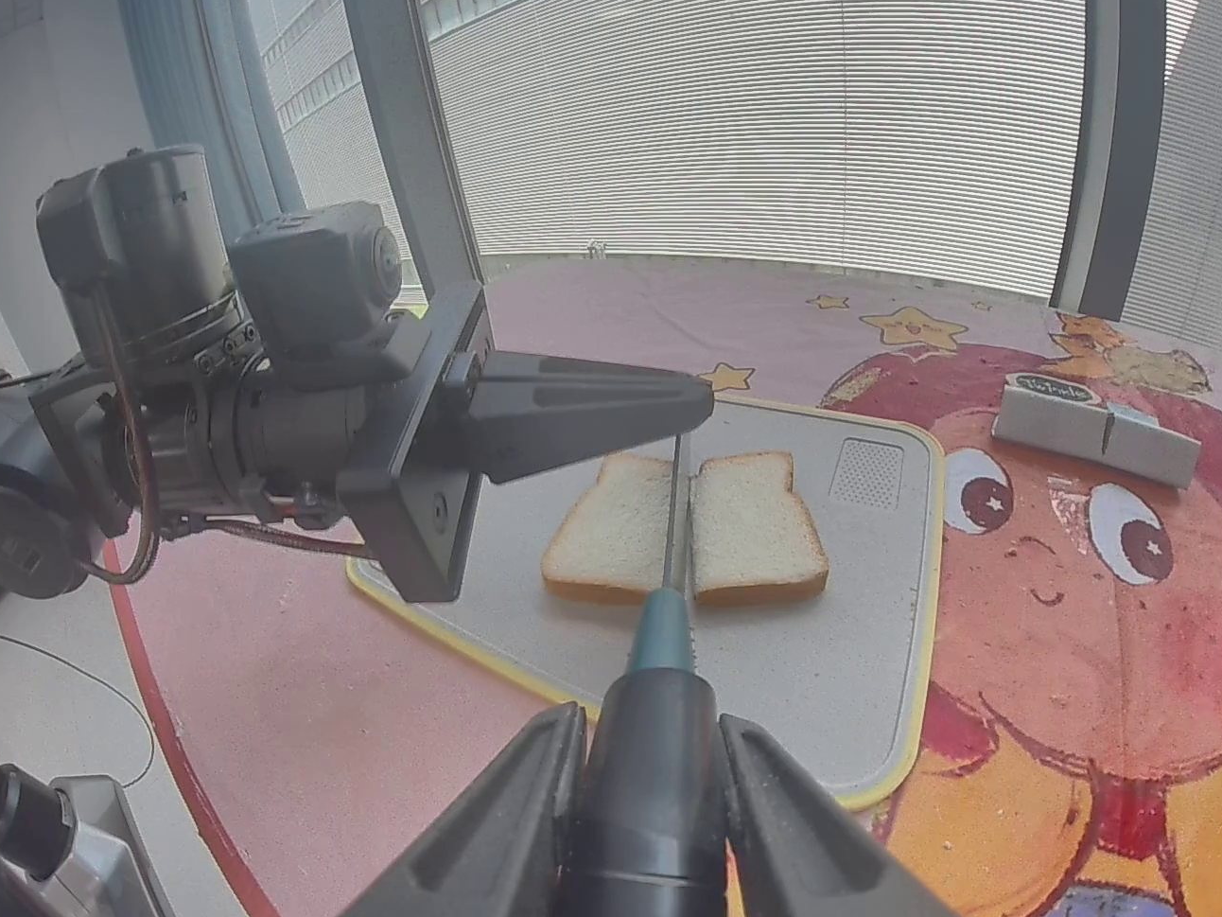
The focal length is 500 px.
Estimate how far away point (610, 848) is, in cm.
6.1
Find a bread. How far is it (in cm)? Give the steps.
Pixel: (758, 552)
Opposite edges: (692, 533), (814, 524)
Apparent size = sqrt((814 - 692)**2 + (533 - 524)**2) = 122 px
Actual size ~ 4.7 cm
Distance = focal length * actual size / apparent size = 500 * 4.7 / 122 = 19.3 cm
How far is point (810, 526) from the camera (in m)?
0.18
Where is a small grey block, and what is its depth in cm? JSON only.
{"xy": [1041, 420], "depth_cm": 21.3}
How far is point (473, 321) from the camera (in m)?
0.15
